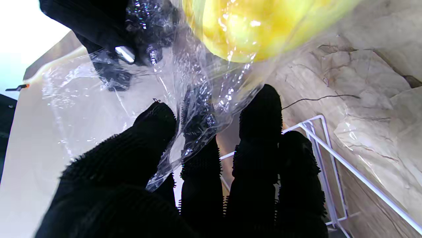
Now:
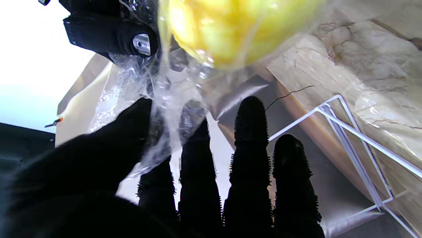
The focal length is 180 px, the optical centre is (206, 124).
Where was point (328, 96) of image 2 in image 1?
[311, 115]
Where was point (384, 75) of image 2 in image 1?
[371, 105]
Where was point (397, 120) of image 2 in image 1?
[372, 148]
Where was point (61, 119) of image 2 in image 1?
[27, 85]
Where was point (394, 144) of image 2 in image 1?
[363, 169]
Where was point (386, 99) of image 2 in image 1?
[367, 126]
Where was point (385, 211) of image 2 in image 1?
[338, 228]
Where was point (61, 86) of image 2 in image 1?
[34, 49]
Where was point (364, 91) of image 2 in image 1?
[347, 116]
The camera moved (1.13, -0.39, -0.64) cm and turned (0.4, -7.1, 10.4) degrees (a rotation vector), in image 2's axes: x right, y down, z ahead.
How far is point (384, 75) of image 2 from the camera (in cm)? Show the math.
Same point in image 1: (371, 105)
Lens distortion: small
Without the rotation = (371, 105) rotated by (-0.4, 7.1, -10.4) degrees = (410, 68)
Parallax in x = 410 - 384 = 26 px
Pixels from centre = 410 - 206 = 204 px
Depth = (focal length * move right - pixels from centre * move ahead) / parallax = (180 * 1.13 - 204 * (-0.64)) / 26 = (203.4 - (-130.56)) / 26 = 333.96 / 26 = 12.8 cm
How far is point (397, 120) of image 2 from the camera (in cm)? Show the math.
Same point in image 1: (372, 148)
Lens distortion: too large to triangulate
Depth ≈ 15.3 cm
